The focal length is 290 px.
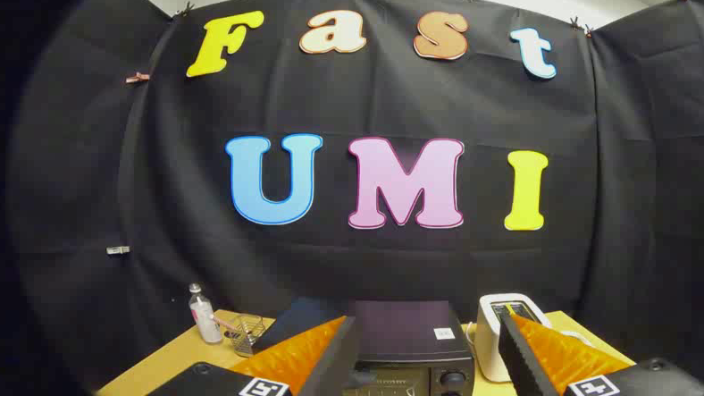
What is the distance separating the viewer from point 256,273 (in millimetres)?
890

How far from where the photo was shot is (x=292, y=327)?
0.450 m

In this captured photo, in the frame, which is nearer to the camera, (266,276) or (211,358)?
(211,358)

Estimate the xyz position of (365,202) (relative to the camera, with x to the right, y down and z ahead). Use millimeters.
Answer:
(41, 15, 886)

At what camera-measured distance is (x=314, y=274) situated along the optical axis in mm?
881

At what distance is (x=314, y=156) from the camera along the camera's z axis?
2.935ft

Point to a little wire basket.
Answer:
(249, 334)

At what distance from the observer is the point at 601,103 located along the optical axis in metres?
0.820

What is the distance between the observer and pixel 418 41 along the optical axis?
34.95 inches

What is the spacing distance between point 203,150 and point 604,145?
1.502 m

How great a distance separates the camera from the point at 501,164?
86.8cm

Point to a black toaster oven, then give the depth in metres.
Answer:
(406, 368), 0.329 metres

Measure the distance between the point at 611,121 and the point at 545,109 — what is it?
316 mm

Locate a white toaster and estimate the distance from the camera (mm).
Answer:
[490,349], 456 mm

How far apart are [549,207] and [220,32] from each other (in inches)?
59.00

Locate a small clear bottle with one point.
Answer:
(205, 314)

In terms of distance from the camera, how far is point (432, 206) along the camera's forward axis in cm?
87.5

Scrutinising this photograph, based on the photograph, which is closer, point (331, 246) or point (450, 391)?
point (450, 391)

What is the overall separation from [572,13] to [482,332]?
64.10 inches

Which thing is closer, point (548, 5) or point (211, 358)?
point (211, 358)

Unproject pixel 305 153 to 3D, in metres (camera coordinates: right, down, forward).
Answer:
(-0.150, -0.156, 0.896)
